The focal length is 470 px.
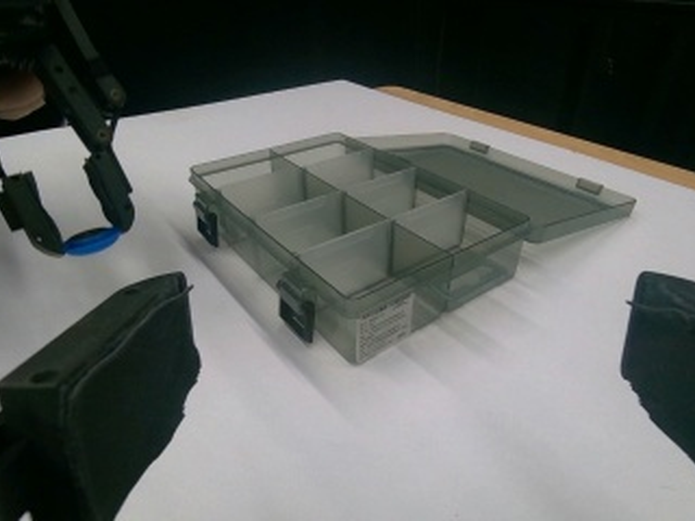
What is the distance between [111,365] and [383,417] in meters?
0.159

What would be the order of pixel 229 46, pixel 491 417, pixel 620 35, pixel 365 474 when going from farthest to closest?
1. pixel 620 35
2. pixel 229 46
3. pixel 491 417
4. pixel 365 474

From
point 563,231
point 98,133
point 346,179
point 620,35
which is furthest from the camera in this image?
point 620,35

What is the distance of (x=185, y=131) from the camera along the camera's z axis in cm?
52.9

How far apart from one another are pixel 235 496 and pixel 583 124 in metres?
1.549

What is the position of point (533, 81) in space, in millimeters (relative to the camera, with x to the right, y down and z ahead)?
(570, -550, 1421)

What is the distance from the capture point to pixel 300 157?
1.230 ft

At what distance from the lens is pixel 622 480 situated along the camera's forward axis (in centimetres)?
17.7

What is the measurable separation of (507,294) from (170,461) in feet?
0.640

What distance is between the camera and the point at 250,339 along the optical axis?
24.6cm

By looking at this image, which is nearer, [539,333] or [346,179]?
[539,333]

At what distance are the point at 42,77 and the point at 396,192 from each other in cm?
20.9

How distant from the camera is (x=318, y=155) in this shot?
0.382 metres

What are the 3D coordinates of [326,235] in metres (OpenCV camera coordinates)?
(-0.013, -0.016, 0.307)

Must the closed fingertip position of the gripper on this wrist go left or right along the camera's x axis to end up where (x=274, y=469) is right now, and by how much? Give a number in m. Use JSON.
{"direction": "left", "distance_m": 0.041}

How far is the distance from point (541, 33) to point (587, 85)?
8.03 inches

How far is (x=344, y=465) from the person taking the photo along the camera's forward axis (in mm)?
185

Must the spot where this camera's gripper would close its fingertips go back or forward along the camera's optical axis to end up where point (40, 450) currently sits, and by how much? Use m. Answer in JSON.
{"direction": "back", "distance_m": 0.056}

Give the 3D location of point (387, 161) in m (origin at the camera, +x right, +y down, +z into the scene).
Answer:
(0.031, -0.075, 0.355)

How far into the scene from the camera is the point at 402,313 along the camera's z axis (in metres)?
0.231

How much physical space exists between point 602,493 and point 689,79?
1.497 metres

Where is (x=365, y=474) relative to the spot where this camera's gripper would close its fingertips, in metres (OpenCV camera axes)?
(-0.006, 0.076, 0.070)

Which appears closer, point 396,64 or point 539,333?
point 539,333

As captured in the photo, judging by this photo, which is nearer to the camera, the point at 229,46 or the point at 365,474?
the point at 365,474

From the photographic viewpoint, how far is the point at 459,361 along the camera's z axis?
231mm

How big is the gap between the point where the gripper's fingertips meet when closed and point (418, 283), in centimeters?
11.5

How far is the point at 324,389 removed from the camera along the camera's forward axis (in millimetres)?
218
